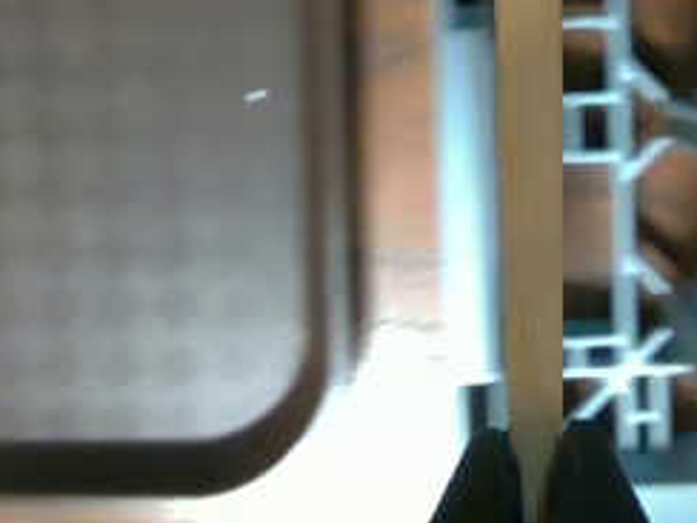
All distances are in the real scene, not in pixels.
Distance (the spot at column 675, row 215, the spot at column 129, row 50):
6.4 inches.
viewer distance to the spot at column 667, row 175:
9.9 inches.
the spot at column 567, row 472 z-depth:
3.2 inches.
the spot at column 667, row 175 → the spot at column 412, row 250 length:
3.0 inches.
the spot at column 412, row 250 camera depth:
10.6 inches.
